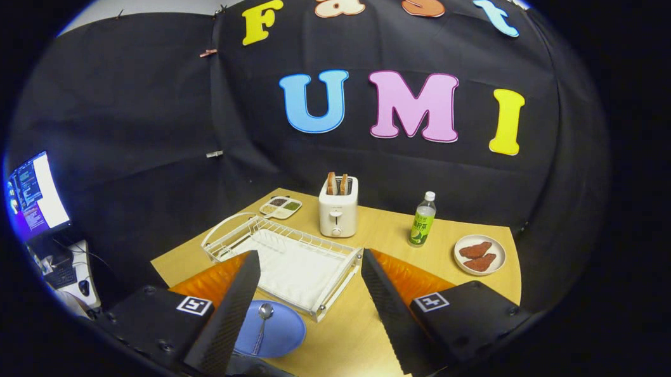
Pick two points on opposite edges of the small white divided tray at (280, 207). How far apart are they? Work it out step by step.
True span ≈ 17.4 cm
Edge pixels: (259, 208), (300, 208)
Span in the image = 300 - 259 = 41 px
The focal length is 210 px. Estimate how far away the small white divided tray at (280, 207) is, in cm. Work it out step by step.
Distance from the camera = focal length * true span / span in the image = 210 * 17.4 / 41 = 89.1 cm
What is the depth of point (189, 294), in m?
0.074
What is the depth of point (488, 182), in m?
0.621
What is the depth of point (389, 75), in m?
0.659
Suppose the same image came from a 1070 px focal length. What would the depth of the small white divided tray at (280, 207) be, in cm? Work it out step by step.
Distance from the camera = focal length * true span / span in the image = 1070 * 17.4 / 41 = 454.1 cm
